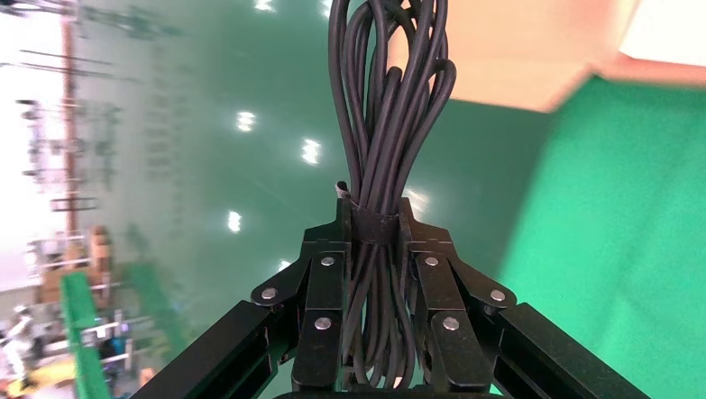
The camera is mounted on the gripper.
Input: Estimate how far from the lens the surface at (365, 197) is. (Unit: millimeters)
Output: roughly 148 mm
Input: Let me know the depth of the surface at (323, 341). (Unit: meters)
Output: roughly 0.089 m
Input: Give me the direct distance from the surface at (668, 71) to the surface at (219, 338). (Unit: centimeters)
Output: roughly 37.0 cm
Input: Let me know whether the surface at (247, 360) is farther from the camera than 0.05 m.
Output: yes
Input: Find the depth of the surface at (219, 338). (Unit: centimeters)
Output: roughly 9.2 cm
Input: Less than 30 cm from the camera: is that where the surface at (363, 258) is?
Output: yes
